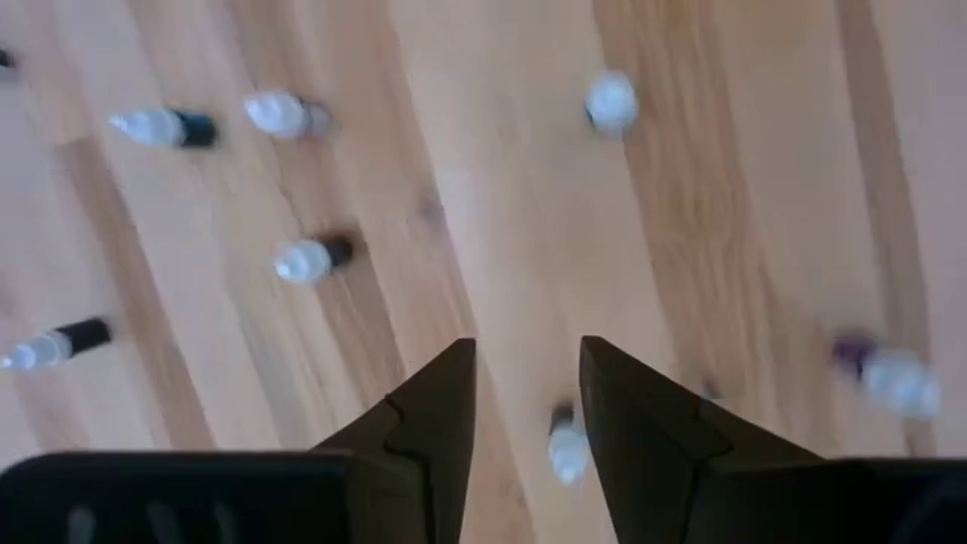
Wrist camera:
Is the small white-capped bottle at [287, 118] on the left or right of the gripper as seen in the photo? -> Left
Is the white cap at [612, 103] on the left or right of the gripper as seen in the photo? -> Right
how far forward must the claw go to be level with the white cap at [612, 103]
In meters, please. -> About 0.090 meters
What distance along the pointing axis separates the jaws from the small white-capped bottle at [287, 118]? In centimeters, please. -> About 11.6 centimeters
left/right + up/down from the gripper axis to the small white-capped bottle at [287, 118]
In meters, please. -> Left 0.094 meters; up 0.048 meters
